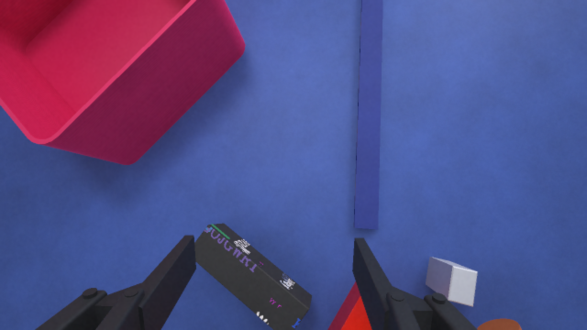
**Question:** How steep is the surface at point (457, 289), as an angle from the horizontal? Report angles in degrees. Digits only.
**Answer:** 0

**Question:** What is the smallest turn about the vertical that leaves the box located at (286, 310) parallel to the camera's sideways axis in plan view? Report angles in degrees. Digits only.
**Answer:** 37

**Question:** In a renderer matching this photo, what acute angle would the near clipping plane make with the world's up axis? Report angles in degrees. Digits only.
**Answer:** 79

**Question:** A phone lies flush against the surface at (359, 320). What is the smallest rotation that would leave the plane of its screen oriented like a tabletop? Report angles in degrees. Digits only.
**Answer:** 0

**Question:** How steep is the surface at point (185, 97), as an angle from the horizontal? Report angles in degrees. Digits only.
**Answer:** 90

